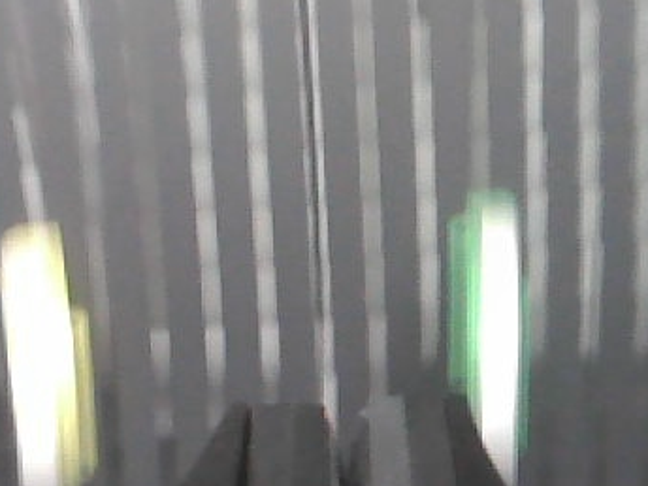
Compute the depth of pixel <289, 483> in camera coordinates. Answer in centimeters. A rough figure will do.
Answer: around 9 centimeters
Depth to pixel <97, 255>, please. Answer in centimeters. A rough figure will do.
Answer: around 28 centimeters
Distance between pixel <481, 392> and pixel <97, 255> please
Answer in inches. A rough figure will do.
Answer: around 5 inches
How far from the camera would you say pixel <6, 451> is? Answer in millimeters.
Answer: around 283 millimeters
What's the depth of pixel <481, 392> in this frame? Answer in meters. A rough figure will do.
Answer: around 0.29 meters
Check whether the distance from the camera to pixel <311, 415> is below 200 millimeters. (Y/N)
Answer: Y
